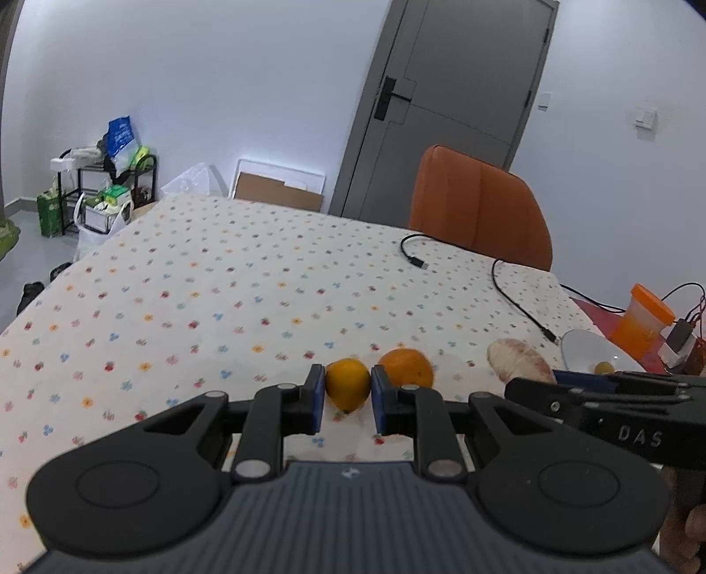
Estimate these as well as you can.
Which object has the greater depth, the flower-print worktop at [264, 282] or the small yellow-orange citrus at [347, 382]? flower-print worktop
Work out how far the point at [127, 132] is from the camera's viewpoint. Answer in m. 1.263
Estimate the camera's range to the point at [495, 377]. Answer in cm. 26.2
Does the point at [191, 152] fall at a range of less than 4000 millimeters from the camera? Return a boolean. true
